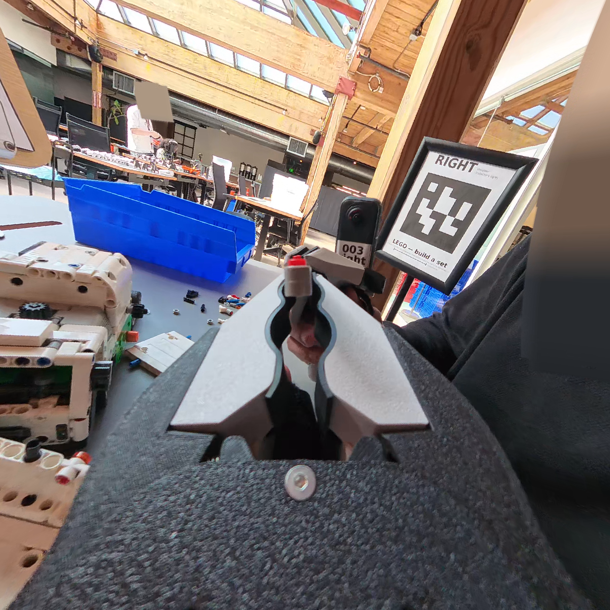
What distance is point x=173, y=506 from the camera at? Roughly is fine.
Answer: 0.05 m.
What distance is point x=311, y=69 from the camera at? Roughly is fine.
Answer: 4.30 m.
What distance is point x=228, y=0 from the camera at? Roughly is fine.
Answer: 3.80 m.
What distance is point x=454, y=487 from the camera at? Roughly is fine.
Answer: 0.05 m.
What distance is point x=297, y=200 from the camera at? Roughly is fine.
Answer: 3.85 m.
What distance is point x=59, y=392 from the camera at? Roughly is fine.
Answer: 0.15 m.
